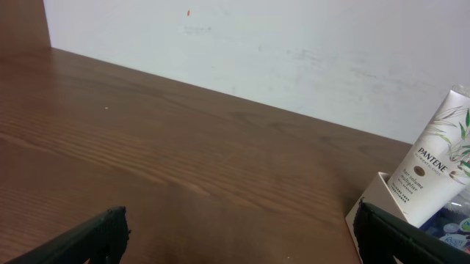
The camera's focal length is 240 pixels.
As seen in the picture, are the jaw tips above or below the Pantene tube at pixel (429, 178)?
below
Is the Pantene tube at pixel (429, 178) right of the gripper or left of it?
right
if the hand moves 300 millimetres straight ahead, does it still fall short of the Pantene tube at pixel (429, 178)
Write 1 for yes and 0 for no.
0
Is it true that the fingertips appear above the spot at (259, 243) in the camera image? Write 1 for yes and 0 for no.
1
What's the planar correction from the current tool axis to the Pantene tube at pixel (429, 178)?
right by 188 millimetres, down by 68 millimetres
